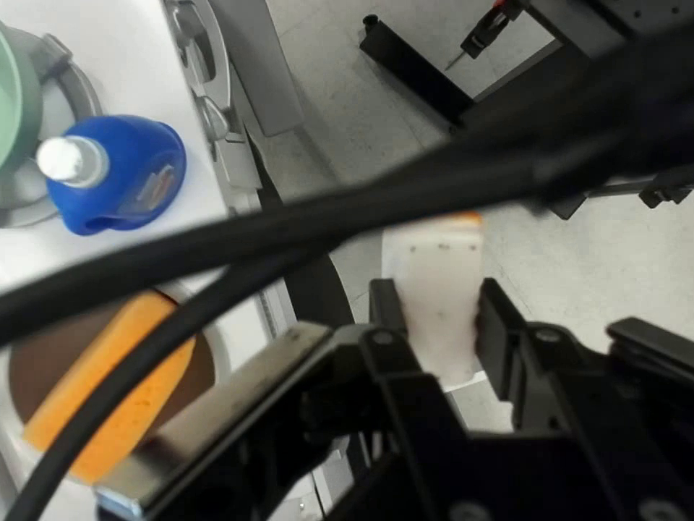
Operator: How much distance separates the camera from the round sink seen at (53, 361)?
Robot: ~37.5 cm
Operator: Does the gap between the lens and the point at (127, 226) exceed 10 cm?
Robot: yes
Operator: Please give distance of the point at (87, 208) from the round sink seen at (53, 361).
Robot: ~16.6 cm
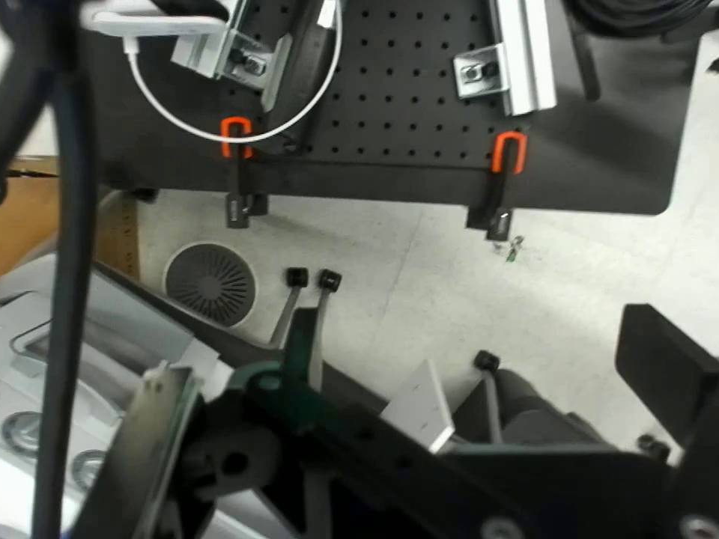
Operator: How much distance separates the camera from the black clamped table seen at (404, 111)?
Robot: ~53.2 cm
Operator: Does the gap between the lens and the point at (476, 278) exceed 300 cm?
Robot: no
Operator: Please give distance of the black clamped table seen at (404, 111) from the point at (323, 183).
Robot: ~10.6 cm
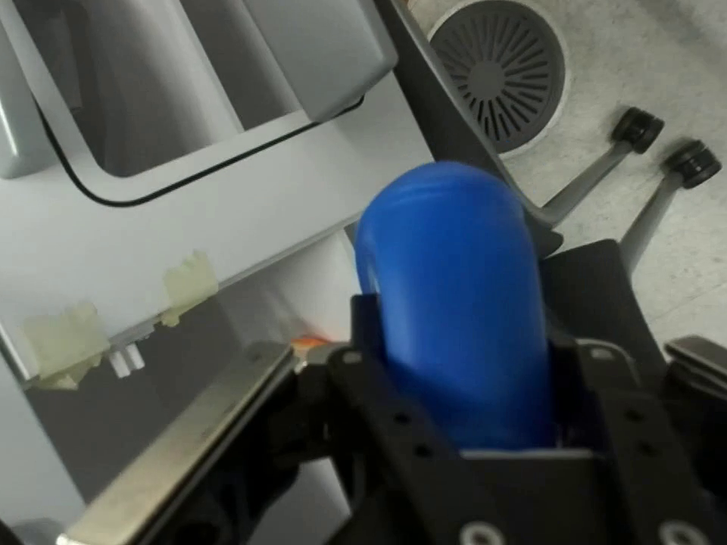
Operator: How much distance separates the camera from the point at (659, 160)?
Robot: ~75.2 cm
Operator: Does the gap between the lens and the point at (550, 76) exceed 40 cm?
Robot: yes
Operator: Please give distance of the point at (709, 27) from the blue bottle seen at (460, 299).
Robot: ~73.8 cm
